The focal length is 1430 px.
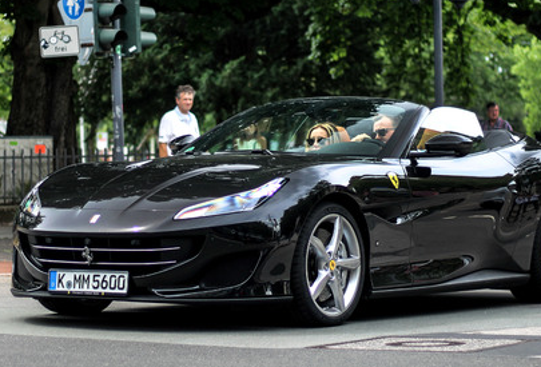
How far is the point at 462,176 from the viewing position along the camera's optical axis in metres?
9.46

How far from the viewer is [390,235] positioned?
8818 mm

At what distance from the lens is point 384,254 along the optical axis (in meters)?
8.76

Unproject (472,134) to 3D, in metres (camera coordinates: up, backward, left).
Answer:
(0.35, -10.00, -1.41)

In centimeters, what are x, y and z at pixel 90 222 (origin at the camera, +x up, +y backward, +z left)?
(-22, -806, 102)

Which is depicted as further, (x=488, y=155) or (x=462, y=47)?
(x=462, y=47)

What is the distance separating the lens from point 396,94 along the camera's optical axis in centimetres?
5285

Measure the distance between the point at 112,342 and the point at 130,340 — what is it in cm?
12

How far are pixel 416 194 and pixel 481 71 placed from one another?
58.7m

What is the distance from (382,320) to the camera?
8.94 m

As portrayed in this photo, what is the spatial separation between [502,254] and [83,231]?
3188 mm

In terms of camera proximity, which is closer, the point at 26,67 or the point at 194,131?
the point at 194,131

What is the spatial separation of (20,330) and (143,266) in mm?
824

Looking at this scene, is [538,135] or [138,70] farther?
[138,70]

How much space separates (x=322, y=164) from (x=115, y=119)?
593cm

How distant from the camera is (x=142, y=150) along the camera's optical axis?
23693 millimetres

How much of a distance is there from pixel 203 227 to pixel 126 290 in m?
0.59

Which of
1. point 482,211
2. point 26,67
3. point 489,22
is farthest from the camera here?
point 489,22

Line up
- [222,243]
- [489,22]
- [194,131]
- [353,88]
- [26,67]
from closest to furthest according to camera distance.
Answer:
1. [222,243]
2. [194,131]
3. [26,67]
4. [489,22]
5. [353,88]

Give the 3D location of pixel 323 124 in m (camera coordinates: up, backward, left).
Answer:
(0.38, -9.30, -0.35)

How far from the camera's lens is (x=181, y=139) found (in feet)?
32.9

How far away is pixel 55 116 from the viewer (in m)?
23.3

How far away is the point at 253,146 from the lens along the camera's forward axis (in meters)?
9.36
